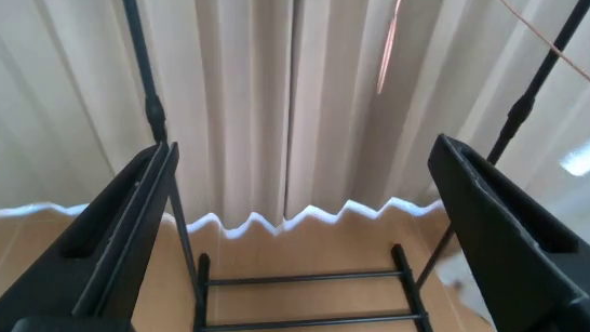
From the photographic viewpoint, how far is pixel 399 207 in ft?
5.31

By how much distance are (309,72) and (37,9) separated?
0.72 m

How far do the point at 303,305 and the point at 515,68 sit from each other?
1051 mm

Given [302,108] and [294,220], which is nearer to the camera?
[302,108]

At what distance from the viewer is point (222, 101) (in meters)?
1.05

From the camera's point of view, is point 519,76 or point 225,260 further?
point 225,260

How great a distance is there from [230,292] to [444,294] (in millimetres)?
788

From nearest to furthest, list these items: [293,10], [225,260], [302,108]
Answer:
1. [293,10]
2. [302,108]
3. [225,260]

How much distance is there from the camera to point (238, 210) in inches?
55.35

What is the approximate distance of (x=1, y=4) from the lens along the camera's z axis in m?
0.83

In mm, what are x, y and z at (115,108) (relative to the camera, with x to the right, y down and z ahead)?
(-559, -178, 1062)

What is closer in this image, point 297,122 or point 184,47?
point 184,47

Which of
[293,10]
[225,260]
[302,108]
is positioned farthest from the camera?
[225,260]

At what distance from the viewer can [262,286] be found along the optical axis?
1.30m

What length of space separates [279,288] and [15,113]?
1052mm

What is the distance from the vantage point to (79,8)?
0.85 metres

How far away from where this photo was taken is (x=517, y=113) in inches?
29.24

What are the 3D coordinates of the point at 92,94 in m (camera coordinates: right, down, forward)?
(-0.597, -0.211, 1.004)

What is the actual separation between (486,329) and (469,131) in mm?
692

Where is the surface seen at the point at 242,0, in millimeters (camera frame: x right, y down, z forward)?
(-135, -421, 888)

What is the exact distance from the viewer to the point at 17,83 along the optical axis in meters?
0.98

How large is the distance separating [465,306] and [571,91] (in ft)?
2.69

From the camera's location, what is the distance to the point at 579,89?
1.22 m
